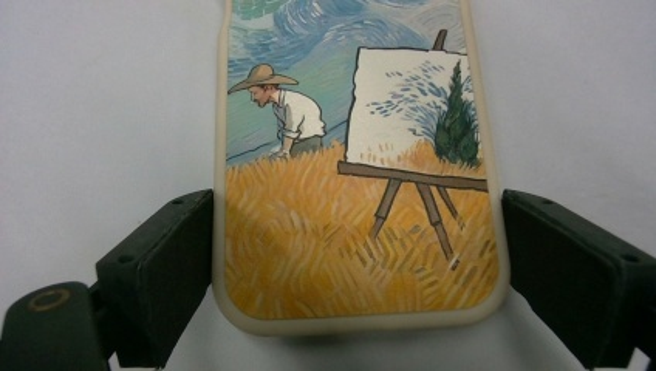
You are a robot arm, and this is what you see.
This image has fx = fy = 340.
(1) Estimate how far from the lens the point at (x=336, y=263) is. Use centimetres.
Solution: 8.0 cm
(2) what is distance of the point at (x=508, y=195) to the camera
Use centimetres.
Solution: 8.4 cm
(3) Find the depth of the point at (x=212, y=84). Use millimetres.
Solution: 114 mm
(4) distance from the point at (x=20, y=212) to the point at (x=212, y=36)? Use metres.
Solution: 0.086 m
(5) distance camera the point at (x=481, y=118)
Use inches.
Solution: 3.4 in
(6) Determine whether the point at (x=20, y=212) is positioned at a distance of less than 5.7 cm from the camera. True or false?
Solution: false
